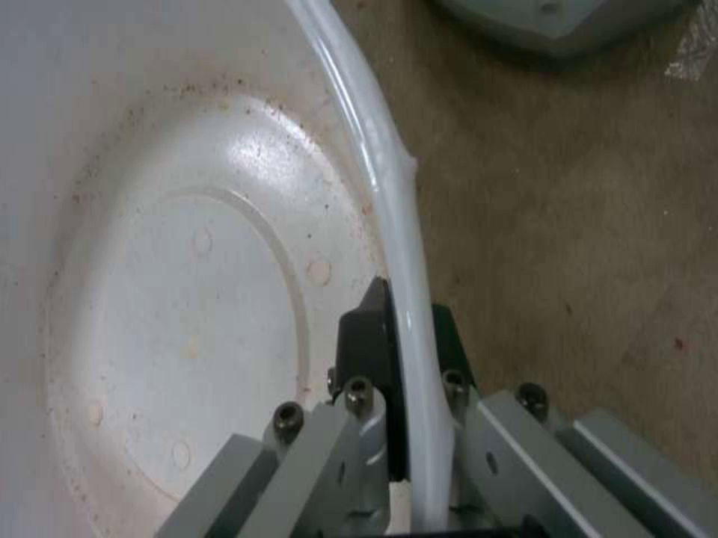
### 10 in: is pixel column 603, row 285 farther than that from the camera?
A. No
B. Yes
B.

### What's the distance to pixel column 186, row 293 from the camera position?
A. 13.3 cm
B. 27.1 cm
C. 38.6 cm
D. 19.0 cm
D.

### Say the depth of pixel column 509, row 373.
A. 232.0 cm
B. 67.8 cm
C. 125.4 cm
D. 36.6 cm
B.

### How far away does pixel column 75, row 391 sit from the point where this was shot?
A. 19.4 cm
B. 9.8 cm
A.

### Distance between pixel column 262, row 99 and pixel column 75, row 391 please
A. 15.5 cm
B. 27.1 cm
A.

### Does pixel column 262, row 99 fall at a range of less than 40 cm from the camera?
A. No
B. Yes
B.

